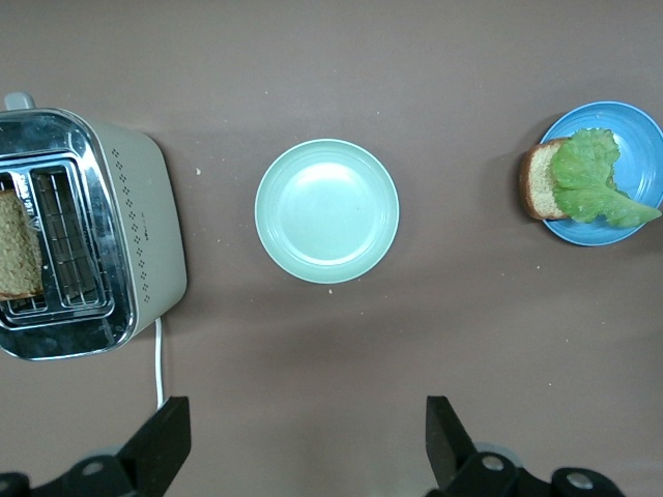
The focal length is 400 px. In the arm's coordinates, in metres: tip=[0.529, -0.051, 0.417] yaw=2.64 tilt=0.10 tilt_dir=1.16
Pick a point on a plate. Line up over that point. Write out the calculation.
Plate: pixel (327, 197)
Going straight down, the gripper lands at: (324, 241)
Error right in the picture ~ 0.006 m
Error up in the picture ~ 0.062 m
Picture right, in the arm's axes = (cos(yaw), sin(yaw)) = (cos(2.64), sin(2.64)) = (-0.877, 0.481)
Picture up, in the arm's axes = (-sin(yaw), cos(yaw)) = (-0.481, -0.877)
Move = error right * picture right + error up * picture up = 0.006 * (-0.877, 0.481) + 0.062 * (-0.481, -0.877) = (-0.035, -0.051) m
Goal = tip + move = (0.529, -0.051) + (-0.035, -0.051) = (0.494, -0.102) m
Length of the move = sqrt((-0.035)**2 + (-0.051)**2) = 0.062 m
Lined up to begin with (within 0.02 m)? 0.062 >= 0.02, so no
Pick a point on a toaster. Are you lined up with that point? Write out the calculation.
Toaster: pixel (90, 181)
Going straight down, the gripper lands at: (324, 241)
Error right in the picture ~ -0.222 m
Error up in the picture ~ 0.090 m
Picture right, in the arm's axes = (cos(yaw), sin(yaw)) = (cos(2.64), sin(2.64)) = (-0.877, 0.481)
Picture up, in the arm's axes = (-sin(yaw), cos(yaw)) = (-0.481, -0.877)
Move = error right * picture right + error up * picture up = -0.222 * (-0.877, 0.481) + 0.090 * (-0.481, -0.877) = (0.151, -0.186) m
Goal = tip + move = (0.529, -0.051) + (0.151, -0.186) = (0.680, -0.237) m
Length of the move = sqrt(0.151**2 + (-0.186)**2) = 0.240 m
Lined up (within 0.02 m)? 0.240 >= 0.02, so no
